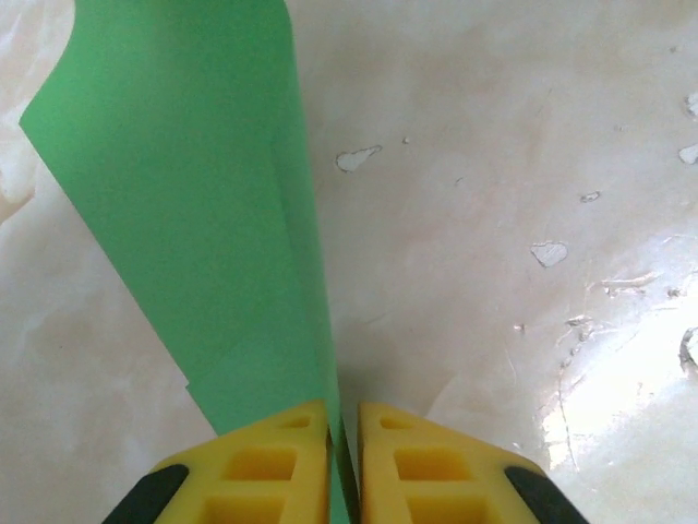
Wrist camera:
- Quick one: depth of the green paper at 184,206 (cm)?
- The camera is 12 cm from the green paper at 184,206.
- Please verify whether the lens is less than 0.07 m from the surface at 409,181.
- No
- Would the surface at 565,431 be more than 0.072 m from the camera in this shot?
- Yes
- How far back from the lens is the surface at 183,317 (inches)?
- About 5 in from the camera.
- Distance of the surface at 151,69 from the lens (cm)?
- I'd estimate 12 cm.
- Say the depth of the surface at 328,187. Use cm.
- I'd say 12 cm.
